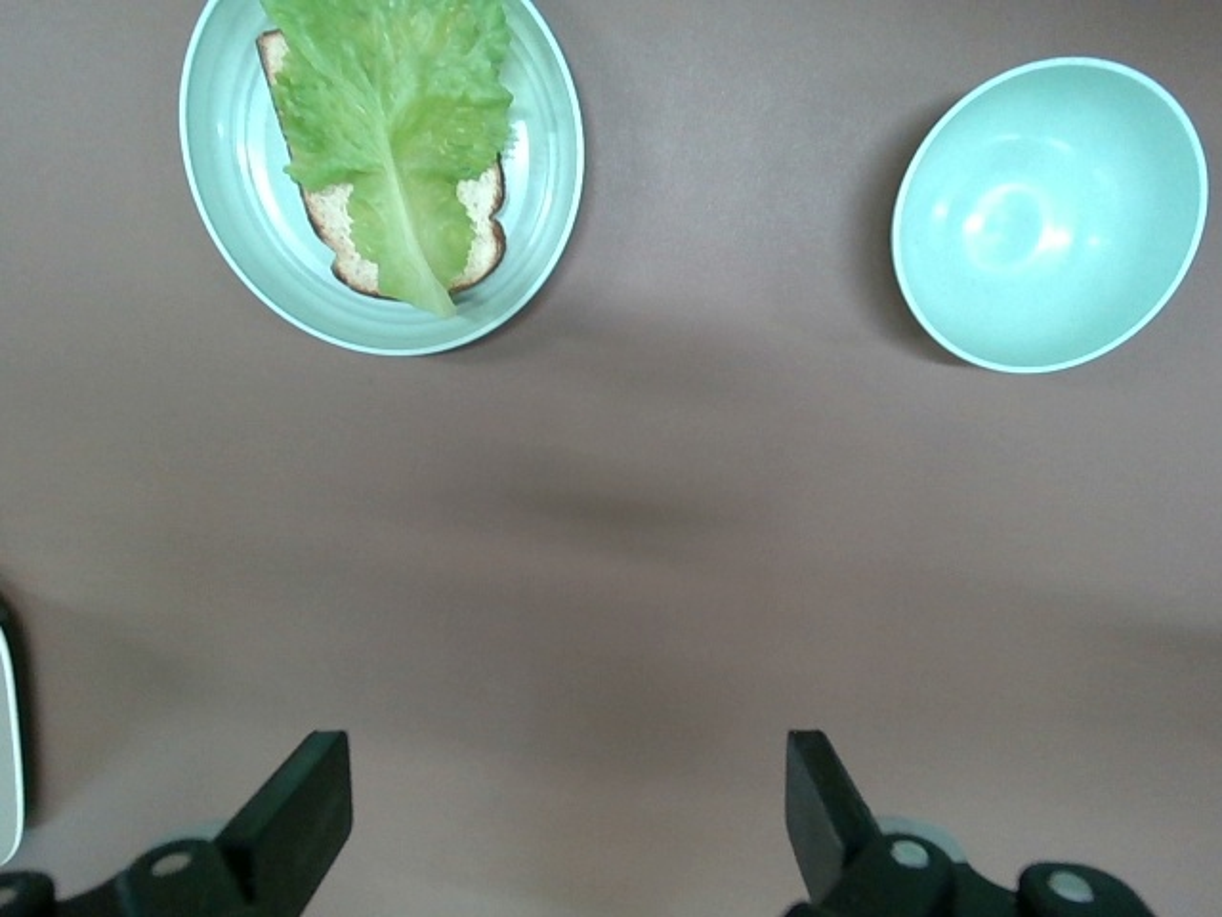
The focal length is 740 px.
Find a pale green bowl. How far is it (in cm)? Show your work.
Pixel: (1051, 209)
Opposite edges: (948, 112), (1152, 316)
Size in the image = √((1152 - 948)² + (316 - 112)²) = 288 px
True size ≈ 13.2 cm
Distance = focal length · true size / size in the image = 740 · 13.2 / 288 = 33.9 cm
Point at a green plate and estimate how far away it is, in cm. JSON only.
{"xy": [235, 153], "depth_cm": 37.4}
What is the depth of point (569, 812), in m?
0.501
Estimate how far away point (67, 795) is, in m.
0.521
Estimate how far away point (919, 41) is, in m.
0.354
